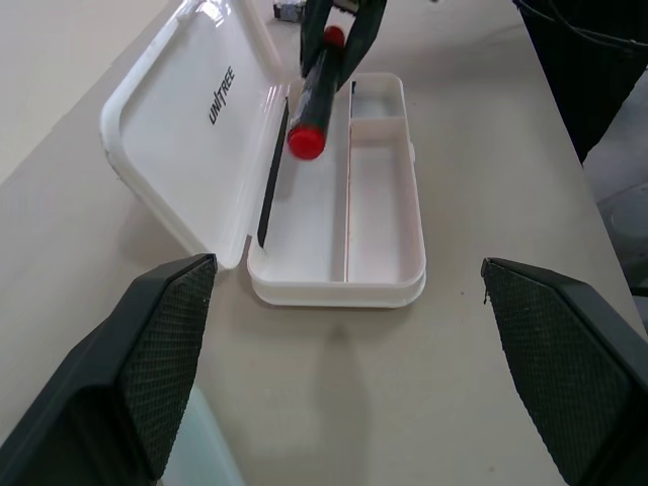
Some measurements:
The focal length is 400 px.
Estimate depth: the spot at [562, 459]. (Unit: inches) Somewhere near 2.7 in.
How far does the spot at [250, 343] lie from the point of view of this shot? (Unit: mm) Its depth is about 183 mm.
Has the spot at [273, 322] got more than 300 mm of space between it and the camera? No
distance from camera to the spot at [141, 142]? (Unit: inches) Maybe 5.9 in.
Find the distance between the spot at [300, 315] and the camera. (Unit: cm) I'd estimate 19.2 cm.
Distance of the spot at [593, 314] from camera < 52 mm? No
